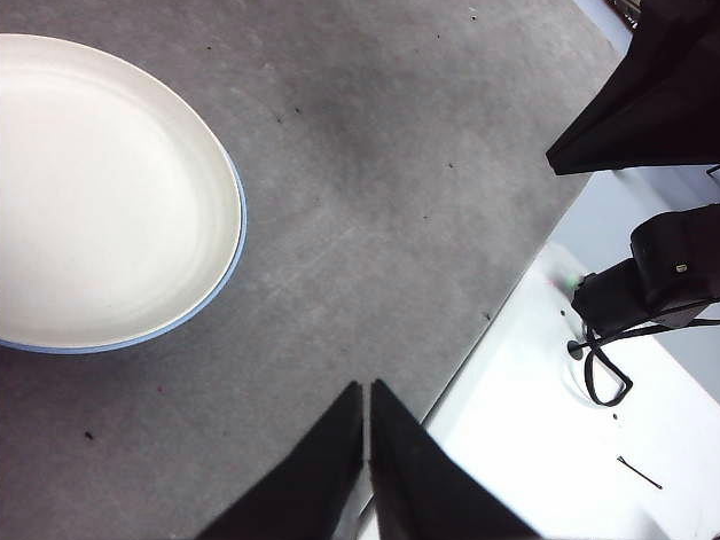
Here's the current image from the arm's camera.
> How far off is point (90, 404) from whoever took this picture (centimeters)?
29.4 cm.
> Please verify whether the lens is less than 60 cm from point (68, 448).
yes
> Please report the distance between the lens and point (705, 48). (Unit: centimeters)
19.4 cm, roughly.
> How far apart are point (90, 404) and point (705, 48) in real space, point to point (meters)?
Approximately 0.337 m.
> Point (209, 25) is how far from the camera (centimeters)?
Approximately 44.5 cm.
